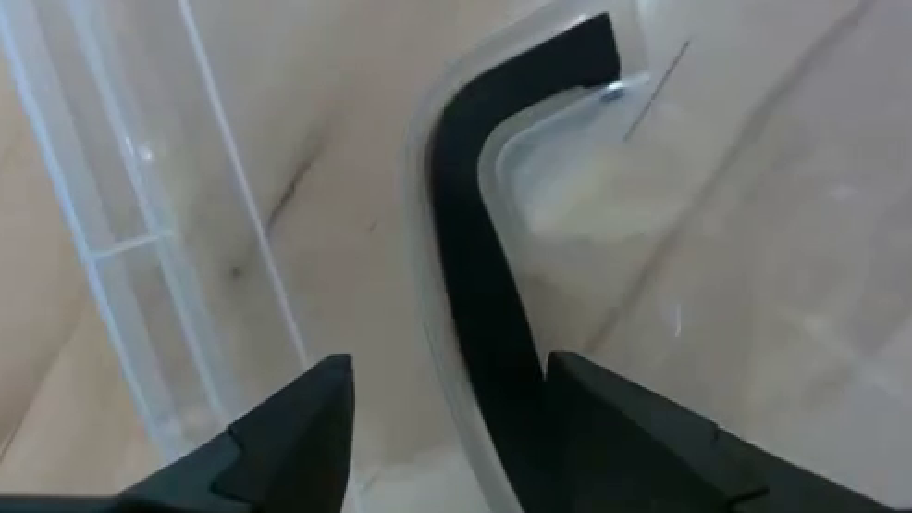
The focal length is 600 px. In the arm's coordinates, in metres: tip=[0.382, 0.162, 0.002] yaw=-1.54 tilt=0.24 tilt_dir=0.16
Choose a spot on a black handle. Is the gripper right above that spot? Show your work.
Black handle: at (478, 271)
Spot straight below the gripper: (442, 371)
Offset right in the picture ≈ 0.007 m
Offset up in the picture ≈ 0.020 m
Picture right, in the arm's axes = (cos(yaw), sin(yaw)) = (cos(-1.54), sin(-1.54)) = (0.031, -1.000)
Picture up, in the arm's axes = (-sin(yaw), cos(yaw)) = (1.000, 0.031)
Move = offset right × picture right + offset up × picture up = 0.007 × (0.031, -1.000) + 0.020 × (1.000, 0.031) = (0.020, -0.006) m
Goal = tip + move = (0.382, 0.162) + (0.020, -0.006) = (0.402, 0.156) m
Length of the move = √(0.020² + (-0.006)²) = 0.021 m
Lined up (within 0.02 m)? 0.021 ≥ 0.02, so no
